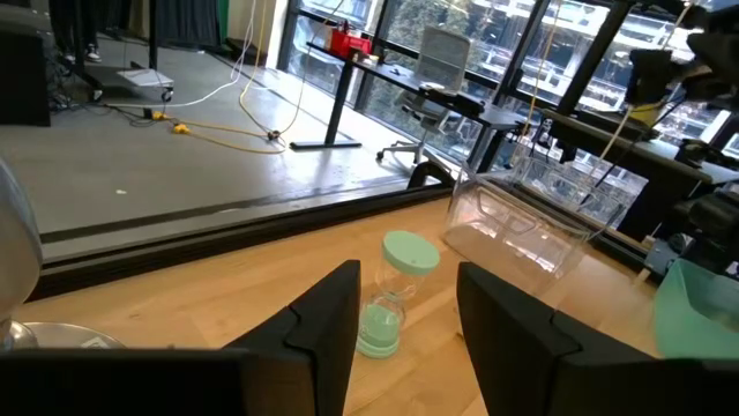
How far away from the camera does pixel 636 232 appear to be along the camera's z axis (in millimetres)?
985

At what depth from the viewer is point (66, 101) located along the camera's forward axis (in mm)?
2359

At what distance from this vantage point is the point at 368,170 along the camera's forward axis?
2.99m

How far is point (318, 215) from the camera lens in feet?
1.47

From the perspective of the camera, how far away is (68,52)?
2.73 meters

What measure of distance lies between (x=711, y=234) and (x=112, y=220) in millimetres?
1948

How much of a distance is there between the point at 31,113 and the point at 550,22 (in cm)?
359.9

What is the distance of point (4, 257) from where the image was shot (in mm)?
121

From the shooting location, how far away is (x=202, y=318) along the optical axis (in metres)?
0.29

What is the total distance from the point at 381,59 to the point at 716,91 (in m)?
2.62

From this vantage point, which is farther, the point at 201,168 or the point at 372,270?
the point at 201,168

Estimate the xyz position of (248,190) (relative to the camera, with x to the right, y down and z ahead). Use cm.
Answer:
(-72.6, -12.8, 218.5)

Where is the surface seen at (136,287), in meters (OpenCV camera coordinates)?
(-0.188, 0.060, 0.295)

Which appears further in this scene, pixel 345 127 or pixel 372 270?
pixel 345 127

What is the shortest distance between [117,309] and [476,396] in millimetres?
284

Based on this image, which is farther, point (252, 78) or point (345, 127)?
point (252, 78)

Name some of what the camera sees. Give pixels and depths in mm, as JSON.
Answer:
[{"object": "teal sandglass", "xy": [390, 294], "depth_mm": 288}]

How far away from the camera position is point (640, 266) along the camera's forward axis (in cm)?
61.6
